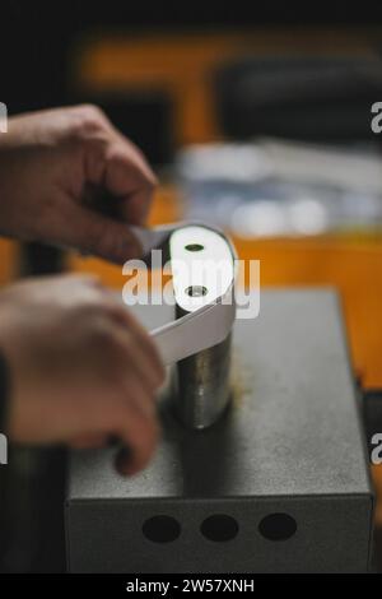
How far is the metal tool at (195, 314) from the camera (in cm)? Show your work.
Edge pixels: (181, 224), (212, 425)
Physical size across the view ≈ 13.1 cm
Size in pixels = √((212 - 181)² + (425 - 224)²) = 203 px
Focal length ≈ 1020 px
Distance from the camera = focal length × physical size / size in pixels = 1020 × 13.1 / 203 = 65.8 cm
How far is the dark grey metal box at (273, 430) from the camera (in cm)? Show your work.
Edge pixels: (69, 456), (366, 456)
Physical size across the view ≈ 19.0 cm
Size in pixels = 366 - 69 = 297 px
Distance from the camera = focal length × physical size / size in pixels = 1020 × 19.0 / 297 = 65.3 cm
